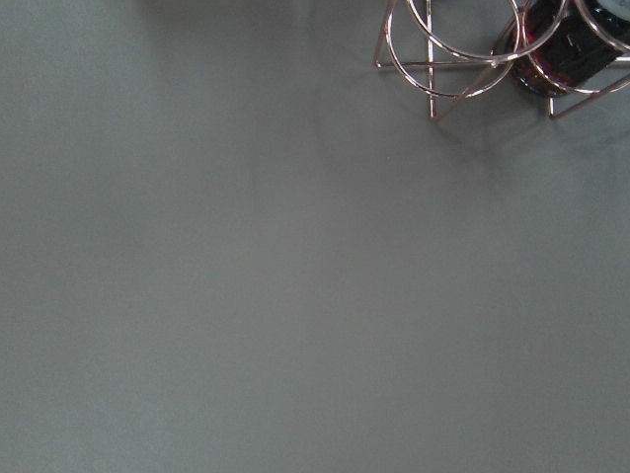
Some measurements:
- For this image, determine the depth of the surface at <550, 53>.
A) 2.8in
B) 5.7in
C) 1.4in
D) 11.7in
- D
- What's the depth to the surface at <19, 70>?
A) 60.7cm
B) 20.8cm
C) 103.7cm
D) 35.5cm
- D
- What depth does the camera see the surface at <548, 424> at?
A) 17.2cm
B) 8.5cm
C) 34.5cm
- C
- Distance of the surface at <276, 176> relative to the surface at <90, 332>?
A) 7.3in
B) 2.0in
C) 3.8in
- A
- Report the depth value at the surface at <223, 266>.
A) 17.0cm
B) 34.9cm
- B
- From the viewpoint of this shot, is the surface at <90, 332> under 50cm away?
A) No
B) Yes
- B
